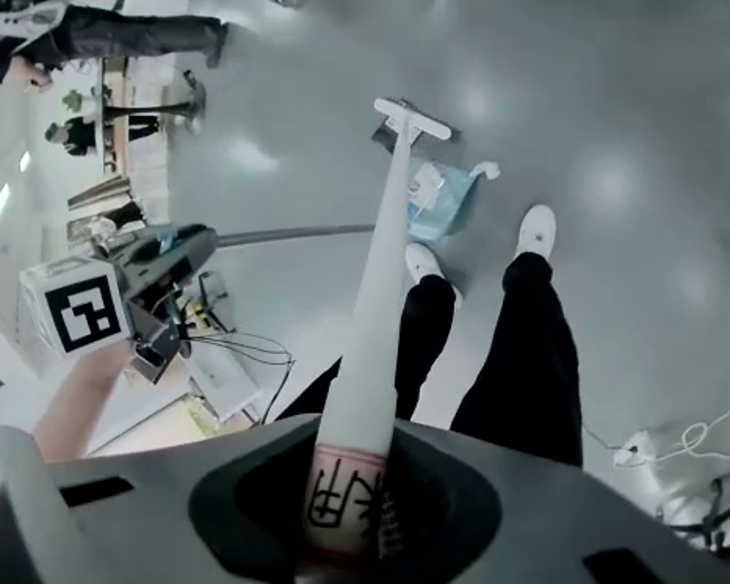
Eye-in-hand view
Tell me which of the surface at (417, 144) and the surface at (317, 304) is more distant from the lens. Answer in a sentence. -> It would be the surface at (317, 304).
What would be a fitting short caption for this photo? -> Looking down at a workshop floor
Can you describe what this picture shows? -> A downward wide-angle view shows a long white pole-like object reaching toward a light blue bag on a grey floor, with someone's legs beside it and a hand-held device bearing a black-and-white marker at the left.
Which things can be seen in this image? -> A long white pole-like object, a light blue bag, legs in black trousers and white shoes, a square black-and-white marker, cables, and other people in the background.
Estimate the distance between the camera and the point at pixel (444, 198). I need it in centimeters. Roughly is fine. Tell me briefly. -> 76 cm or so.
